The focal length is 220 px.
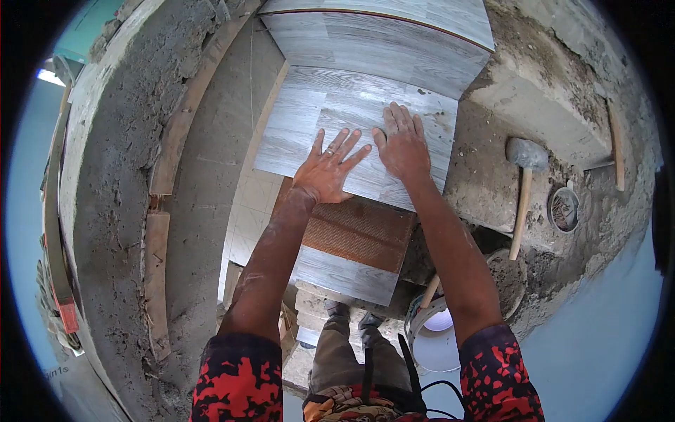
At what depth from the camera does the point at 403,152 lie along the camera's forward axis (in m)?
0.354

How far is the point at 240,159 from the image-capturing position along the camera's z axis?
392 mm

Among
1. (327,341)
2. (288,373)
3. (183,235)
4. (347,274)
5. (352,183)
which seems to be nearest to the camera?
(183,235)

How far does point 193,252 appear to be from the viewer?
325mm

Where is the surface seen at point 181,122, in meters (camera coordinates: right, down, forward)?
(-0.196, -0.122, 0.198)

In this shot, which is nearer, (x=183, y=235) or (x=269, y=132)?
(x=183, y=235)

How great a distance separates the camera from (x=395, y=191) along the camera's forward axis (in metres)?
0.407

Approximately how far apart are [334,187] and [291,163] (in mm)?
109

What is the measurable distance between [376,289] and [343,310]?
616mm

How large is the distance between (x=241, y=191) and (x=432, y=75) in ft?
11.156

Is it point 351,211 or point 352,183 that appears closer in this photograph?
point 352,183

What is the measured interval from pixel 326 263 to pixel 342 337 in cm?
34.8

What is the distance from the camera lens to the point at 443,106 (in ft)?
1.237

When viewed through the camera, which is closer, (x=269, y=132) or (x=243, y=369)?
(x=243, y=369)

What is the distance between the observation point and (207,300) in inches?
15.16

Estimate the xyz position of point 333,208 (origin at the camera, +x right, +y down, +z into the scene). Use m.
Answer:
(-0.013, -0.034, 0.615)

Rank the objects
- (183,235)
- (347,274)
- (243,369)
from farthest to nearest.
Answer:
1. (347,274)
2. (183,235)
3. (243,369)

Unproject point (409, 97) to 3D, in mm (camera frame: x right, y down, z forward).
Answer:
(151, -260, 388)

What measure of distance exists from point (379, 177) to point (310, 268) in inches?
12.99

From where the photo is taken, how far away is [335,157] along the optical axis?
1.289 ft

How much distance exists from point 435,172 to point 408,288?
0.663 metres

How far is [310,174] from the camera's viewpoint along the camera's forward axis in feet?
1.294

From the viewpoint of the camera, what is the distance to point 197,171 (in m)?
0.289
